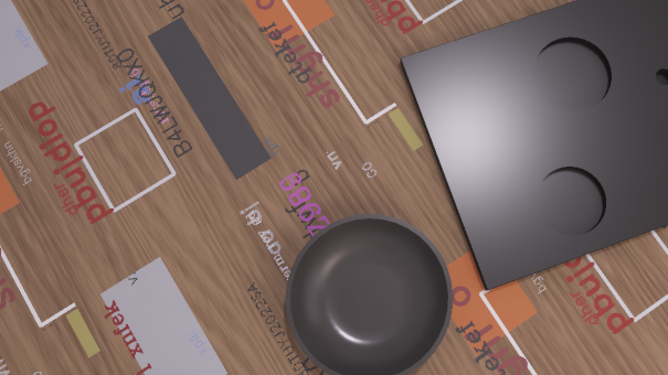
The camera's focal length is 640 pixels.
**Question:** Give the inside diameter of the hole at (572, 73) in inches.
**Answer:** about 2 in

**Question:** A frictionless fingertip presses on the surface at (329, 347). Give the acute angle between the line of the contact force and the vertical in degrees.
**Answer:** about 43°

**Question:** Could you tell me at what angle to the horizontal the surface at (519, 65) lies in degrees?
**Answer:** about 0°

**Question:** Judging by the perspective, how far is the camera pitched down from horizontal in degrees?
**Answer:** about 79°

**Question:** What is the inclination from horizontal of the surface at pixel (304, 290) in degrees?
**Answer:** about 47°

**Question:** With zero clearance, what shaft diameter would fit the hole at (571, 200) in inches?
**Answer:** about 2 in

